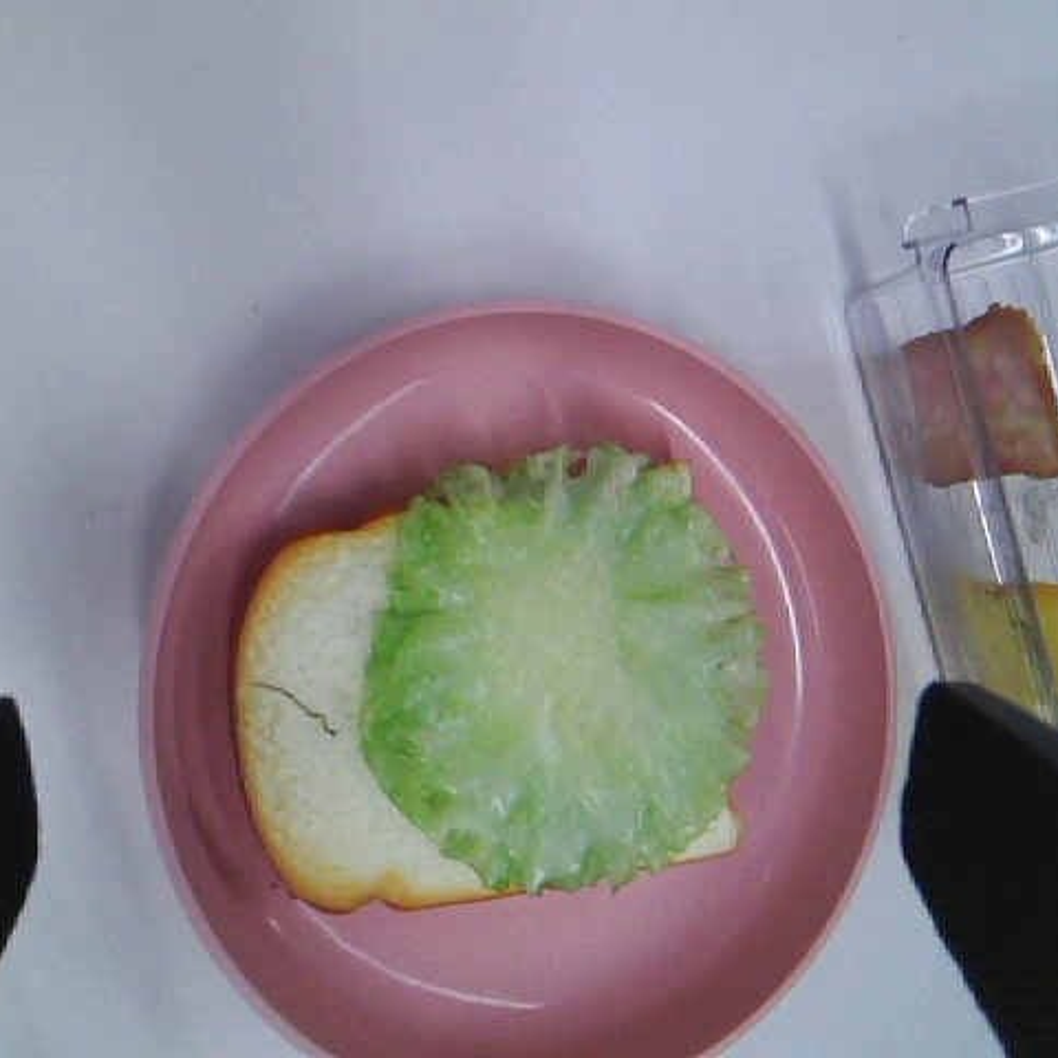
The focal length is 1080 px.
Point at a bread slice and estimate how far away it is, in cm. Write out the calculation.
Pixel: (338, 838)
Edges: (290, 544), (393, 905)
Size in pixels = √((393 - 290)² + (905 - 544)²) = 375 px
Actual size ≈ 9.4 cm
Distance = focal length · actual size / size in pixels = 1080 · 9.4 / 375 = 27.1 cm
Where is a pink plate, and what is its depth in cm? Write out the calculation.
Pixel: (662, 968)
Edges: (146, 681), (891, 681)
Size in pixels = 891 - 146 = 745 px
Actual size ≈ 20.5 cm
Distance = focal length · actual size / size in pixels = 1080 · 20.5 / 745 = 29.7 cm
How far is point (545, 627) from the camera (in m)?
0.285
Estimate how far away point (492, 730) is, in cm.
27.9
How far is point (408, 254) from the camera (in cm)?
30.7
